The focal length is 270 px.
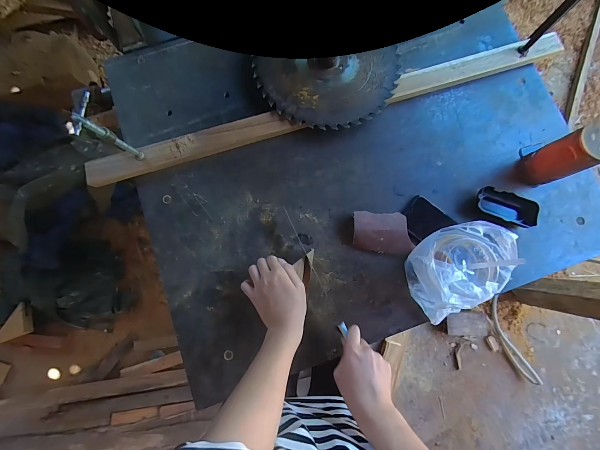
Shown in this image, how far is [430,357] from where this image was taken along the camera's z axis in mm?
1163

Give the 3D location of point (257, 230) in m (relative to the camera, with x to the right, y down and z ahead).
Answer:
(-0.080, 0.011, 0.505)

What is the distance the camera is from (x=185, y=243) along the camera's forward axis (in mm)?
496

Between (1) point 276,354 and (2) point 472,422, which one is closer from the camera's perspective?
(1) point 276,354

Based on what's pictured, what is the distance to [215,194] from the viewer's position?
0.516 meters

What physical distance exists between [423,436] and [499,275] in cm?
110.8

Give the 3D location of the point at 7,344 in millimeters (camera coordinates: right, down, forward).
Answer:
(-1183, 484, 1095)

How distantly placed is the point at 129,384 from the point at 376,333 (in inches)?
43.76

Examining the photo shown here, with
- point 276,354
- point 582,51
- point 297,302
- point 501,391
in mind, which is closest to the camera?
point 276,354

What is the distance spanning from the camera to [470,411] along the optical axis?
1140 mm

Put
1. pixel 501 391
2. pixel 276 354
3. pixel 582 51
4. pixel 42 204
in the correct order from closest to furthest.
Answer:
pixel 276 354
pixel 42 204
pixel 501 391
pixel 582 51

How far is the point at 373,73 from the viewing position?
0.531m

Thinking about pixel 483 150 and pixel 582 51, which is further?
pixel 582 51

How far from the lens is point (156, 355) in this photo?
1.103 metres

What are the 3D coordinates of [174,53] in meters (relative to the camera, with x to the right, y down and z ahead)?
(-0.258, -0.353, 0.556)

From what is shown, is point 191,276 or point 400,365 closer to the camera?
point 191,276

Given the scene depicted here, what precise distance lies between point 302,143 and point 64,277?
3.804ft

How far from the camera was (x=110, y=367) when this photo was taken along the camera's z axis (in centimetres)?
111.5

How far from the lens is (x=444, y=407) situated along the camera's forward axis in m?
1.142

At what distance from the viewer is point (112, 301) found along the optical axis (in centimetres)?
113.0

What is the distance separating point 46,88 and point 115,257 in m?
0.795

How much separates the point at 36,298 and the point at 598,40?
9.342ft

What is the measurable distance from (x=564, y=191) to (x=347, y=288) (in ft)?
1.526
